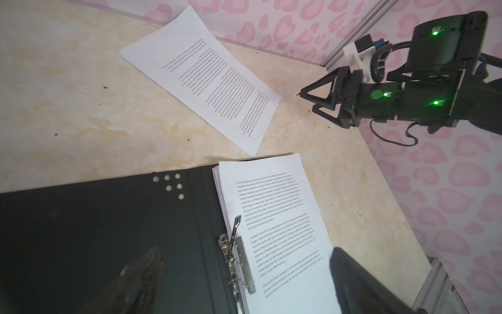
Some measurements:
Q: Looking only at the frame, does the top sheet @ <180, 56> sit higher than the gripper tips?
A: yes
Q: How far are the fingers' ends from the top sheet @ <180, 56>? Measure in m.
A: approx 0.390 metres
